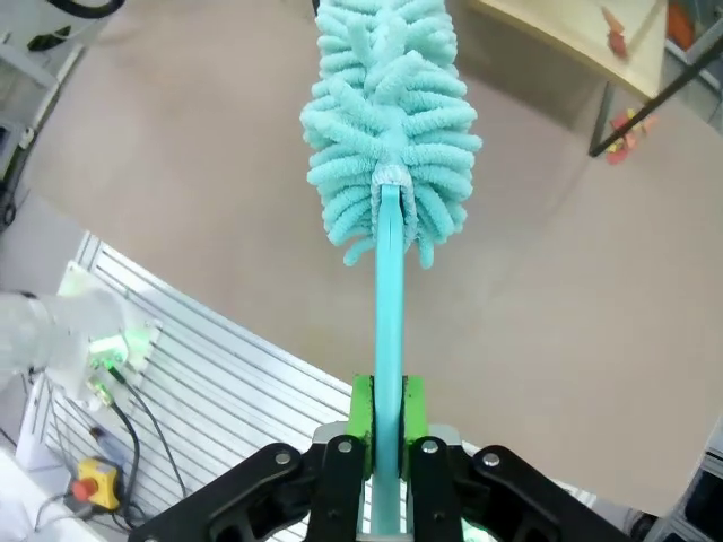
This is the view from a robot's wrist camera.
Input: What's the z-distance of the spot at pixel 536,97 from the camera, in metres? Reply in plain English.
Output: The spot at pixel 536,97 has a depth from the camera of 0.433 m.
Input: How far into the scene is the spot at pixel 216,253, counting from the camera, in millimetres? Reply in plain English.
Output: From where the picture was taken, the spot at pixel 216,253 is about 502 mm away.
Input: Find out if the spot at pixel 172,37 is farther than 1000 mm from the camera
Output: No
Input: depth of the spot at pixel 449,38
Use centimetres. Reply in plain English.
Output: From where the picture was taken, the spot at pixel 449,38 is about 13.6 cm away.
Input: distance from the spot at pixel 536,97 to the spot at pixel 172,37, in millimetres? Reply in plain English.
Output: The straight-line distance between the spot at pixel 536,97 and the spot at pixel 172,37 is 549 mm.
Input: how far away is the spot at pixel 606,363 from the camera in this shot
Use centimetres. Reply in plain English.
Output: The spot at pixel 606,363 has a depth from the camera of 40.4 cm.
